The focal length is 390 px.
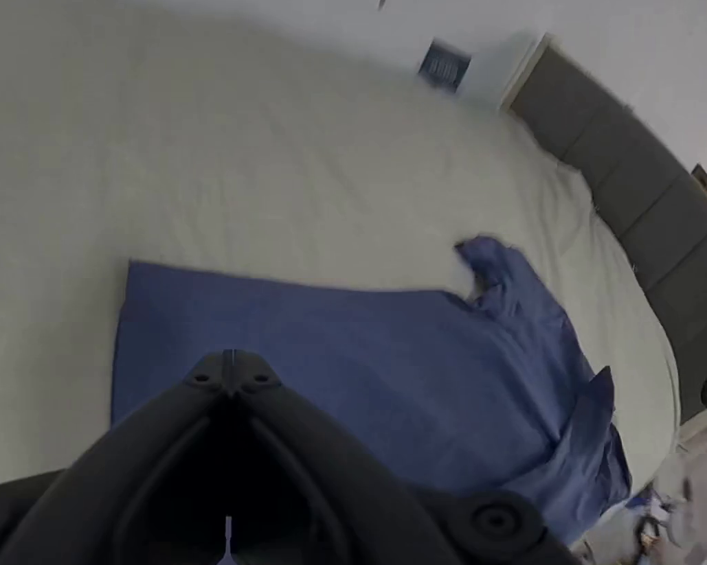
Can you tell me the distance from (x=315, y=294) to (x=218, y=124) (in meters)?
0.28

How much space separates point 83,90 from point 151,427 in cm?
51.9

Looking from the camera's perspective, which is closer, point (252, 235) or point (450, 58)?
point (252, 235)

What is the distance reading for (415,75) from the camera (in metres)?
1.08

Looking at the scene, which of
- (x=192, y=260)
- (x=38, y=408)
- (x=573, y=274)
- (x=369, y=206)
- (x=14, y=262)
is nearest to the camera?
(x=38, y=408)

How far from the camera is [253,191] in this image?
0.43 m

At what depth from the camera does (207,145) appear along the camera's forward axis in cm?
43.7

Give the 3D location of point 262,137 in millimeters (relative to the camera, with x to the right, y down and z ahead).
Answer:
(-121, -199, 500)

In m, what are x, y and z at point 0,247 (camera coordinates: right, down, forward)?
(-0.293, -0.013, 0.235)

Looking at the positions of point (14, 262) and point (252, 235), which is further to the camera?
point (252, 235)

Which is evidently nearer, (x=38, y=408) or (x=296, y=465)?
(x=296, y=465)

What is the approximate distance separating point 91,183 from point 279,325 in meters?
0.24

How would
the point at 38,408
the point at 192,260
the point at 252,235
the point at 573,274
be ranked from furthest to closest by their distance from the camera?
the point at 573,274, the point at 252,235, the point at 192,260, the point at 38,408

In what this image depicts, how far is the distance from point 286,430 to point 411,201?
53.2 cm

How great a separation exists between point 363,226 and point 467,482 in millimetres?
318

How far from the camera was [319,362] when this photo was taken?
354mm

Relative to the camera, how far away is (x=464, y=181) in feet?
2.34

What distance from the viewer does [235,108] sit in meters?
0.52

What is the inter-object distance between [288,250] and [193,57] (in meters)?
0.44

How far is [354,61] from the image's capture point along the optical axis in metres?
0.91

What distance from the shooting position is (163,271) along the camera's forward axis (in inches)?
12.40

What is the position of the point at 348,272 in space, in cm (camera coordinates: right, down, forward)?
(-0.5, -1.1, 43.4)

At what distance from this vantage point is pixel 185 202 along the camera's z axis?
14.55 inches
